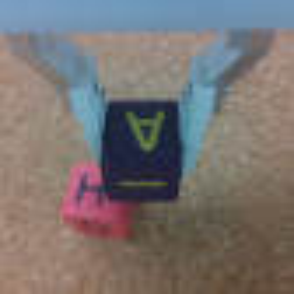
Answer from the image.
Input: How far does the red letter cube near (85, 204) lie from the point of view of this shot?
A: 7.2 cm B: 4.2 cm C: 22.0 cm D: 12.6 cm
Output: C
